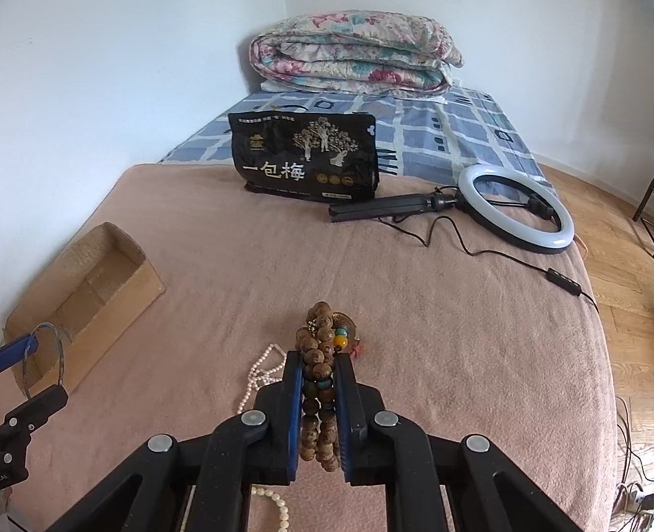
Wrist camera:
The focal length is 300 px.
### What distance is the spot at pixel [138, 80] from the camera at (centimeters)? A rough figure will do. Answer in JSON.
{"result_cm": 53}

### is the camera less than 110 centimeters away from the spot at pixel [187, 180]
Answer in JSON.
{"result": true}

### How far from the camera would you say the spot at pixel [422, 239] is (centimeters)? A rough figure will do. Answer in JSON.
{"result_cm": 43}

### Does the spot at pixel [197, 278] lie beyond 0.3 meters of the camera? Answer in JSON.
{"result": true}

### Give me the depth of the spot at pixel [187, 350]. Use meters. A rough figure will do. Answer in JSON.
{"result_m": 0.32}

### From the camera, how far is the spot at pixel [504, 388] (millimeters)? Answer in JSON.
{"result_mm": 273}

